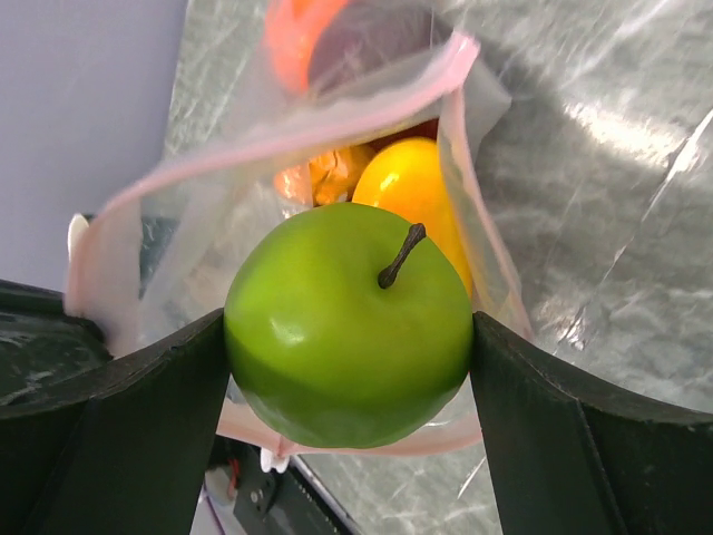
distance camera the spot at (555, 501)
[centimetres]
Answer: ~7.9 centimetres
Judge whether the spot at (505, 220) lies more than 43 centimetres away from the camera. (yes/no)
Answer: no
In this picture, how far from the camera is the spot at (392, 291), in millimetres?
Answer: ~119 millimetres
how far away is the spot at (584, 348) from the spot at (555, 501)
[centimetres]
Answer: ~19.3 centimetres
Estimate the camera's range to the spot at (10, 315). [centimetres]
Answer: ~9.8 centimetres
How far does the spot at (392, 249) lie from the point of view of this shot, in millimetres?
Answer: ~125 millimetres
